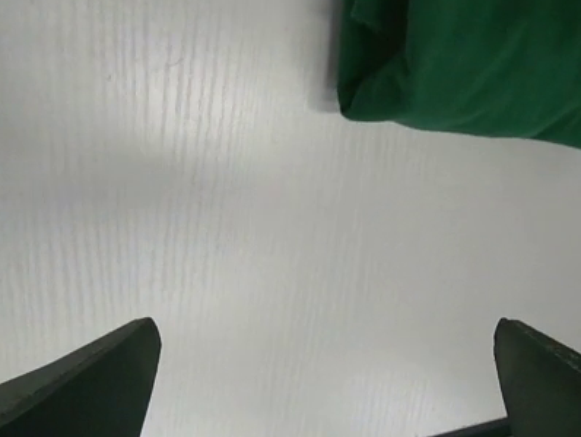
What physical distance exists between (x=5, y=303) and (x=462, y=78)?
0.206m

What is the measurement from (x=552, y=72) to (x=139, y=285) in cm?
21.4

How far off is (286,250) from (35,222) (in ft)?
0.365

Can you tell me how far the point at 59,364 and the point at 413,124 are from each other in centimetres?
19.0

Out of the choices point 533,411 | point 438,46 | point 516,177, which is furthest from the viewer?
point 516,177

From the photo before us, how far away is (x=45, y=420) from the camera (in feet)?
0.305

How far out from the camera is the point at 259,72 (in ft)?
0.824

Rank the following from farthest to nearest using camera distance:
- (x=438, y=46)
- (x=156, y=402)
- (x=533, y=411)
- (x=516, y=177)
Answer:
(x=516, y=177), (x=156, y=402), (x=438, y=46), (x=533, y=411)

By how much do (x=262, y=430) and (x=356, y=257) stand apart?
10.7 cm

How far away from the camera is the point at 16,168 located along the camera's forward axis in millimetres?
220

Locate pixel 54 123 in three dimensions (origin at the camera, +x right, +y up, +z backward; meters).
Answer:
(-0.087, 0.035, -0.222)

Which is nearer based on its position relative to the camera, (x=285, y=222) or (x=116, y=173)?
(x=116, y=173)

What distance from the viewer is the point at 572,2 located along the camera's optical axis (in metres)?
0.260

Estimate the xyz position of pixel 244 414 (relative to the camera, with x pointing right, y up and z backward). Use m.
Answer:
(-0.024, -0.103, -0.297)

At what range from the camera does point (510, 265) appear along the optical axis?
0.359 metres

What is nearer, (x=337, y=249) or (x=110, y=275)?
(x=110, y=275)

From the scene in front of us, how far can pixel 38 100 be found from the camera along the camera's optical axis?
21.7 centimetres

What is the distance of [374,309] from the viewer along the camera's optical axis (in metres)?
0.317

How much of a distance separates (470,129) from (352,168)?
0.197ft

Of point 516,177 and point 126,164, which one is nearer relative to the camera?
point 126,164

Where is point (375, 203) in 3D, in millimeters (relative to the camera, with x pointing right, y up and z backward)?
(45, 7, -298)

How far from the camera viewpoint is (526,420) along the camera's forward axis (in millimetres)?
120

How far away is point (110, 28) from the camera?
8.74 inches
